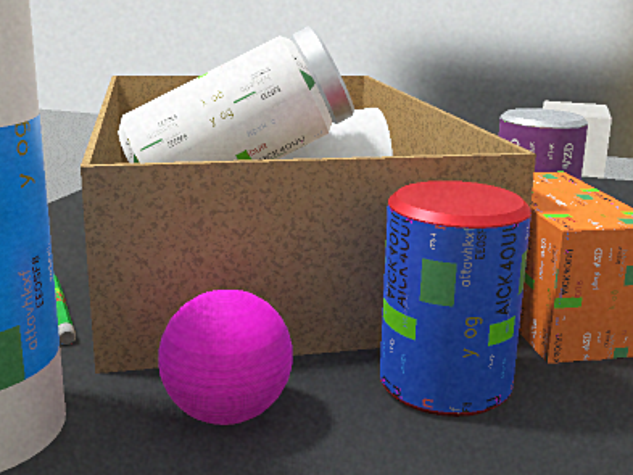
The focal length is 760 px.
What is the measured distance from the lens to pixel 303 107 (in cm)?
42.8

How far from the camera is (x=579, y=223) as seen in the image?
0.437 metres

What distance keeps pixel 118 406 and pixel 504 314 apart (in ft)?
0.675

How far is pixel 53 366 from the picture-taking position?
1.213 ft

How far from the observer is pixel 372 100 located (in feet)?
2.518

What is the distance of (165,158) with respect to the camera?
0.427 m

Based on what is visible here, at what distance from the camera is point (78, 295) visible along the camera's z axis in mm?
538

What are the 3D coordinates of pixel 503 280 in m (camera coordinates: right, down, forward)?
(0.093, 0.021, 0.373)

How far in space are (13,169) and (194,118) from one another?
0.125m

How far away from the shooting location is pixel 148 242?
417 millimetres

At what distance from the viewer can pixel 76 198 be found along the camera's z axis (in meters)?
0.763

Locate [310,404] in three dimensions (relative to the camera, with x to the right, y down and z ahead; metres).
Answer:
(-0.003, 0.089, 0.406)

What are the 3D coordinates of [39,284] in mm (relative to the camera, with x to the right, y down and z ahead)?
(-125, 21, 349)

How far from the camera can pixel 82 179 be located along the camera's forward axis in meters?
0.399
